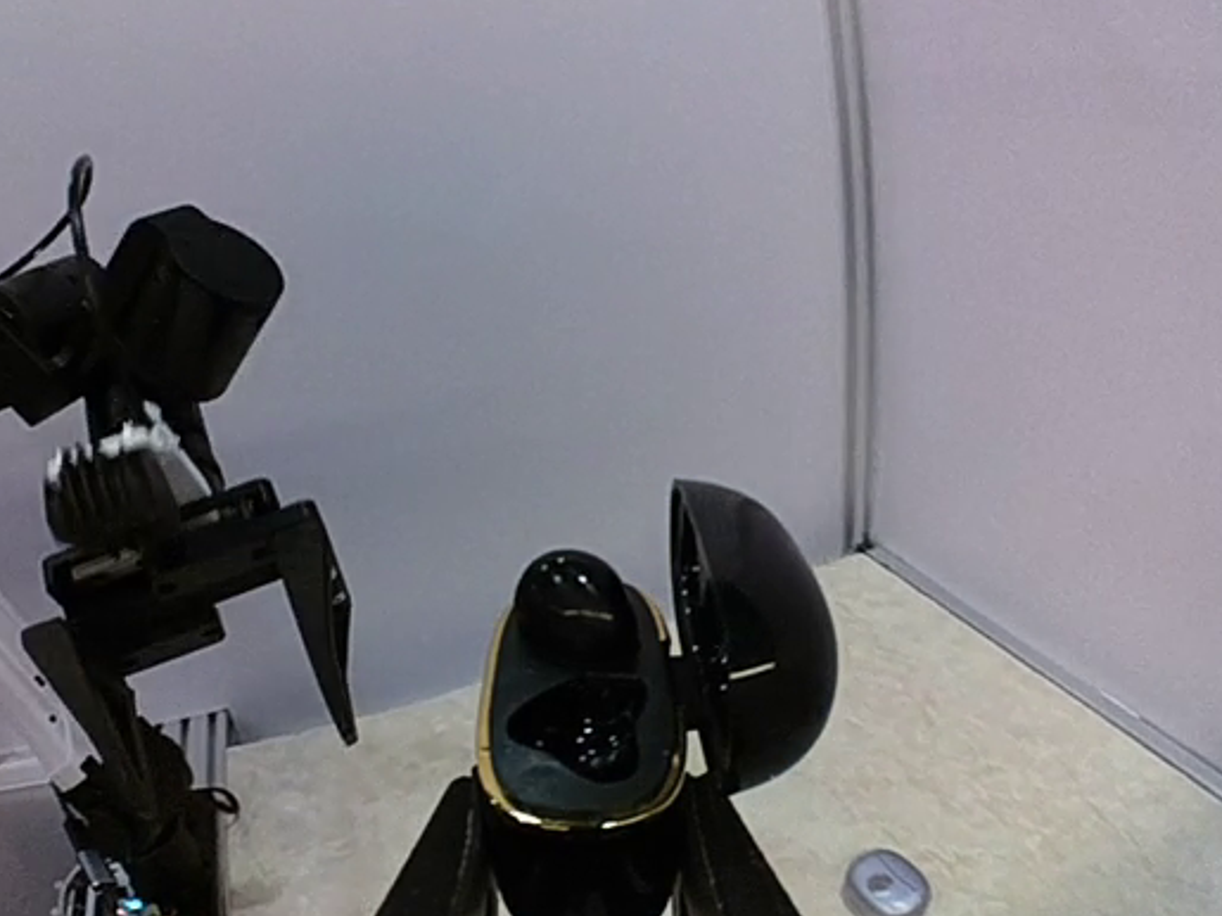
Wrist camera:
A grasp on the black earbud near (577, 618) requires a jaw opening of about 1.5 centimetres.
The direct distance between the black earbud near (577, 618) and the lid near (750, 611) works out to 2.1 centimetres.
